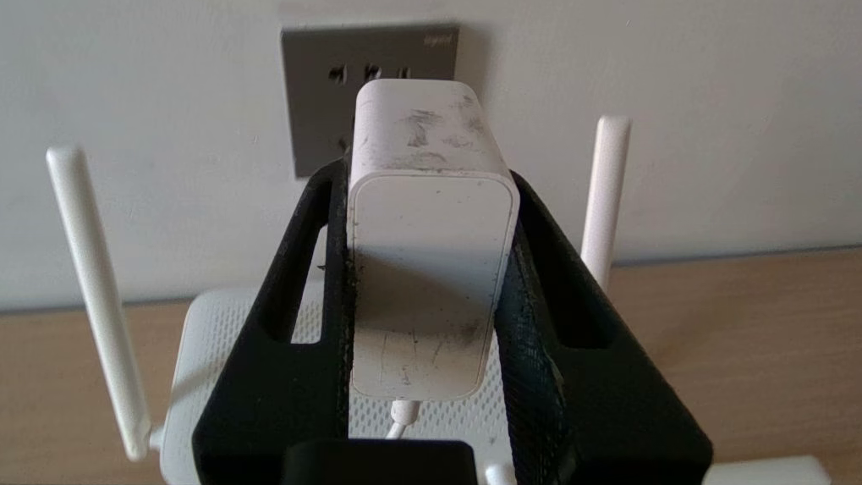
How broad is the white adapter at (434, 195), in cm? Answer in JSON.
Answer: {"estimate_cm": 2.9}
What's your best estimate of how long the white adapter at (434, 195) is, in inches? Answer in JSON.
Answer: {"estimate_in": 2.7}
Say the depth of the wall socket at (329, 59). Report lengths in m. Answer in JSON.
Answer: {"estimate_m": 0.272}
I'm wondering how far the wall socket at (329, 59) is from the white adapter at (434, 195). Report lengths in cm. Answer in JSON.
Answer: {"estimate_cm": 19.6}
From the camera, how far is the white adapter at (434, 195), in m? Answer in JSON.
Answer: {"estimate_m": 0.091}
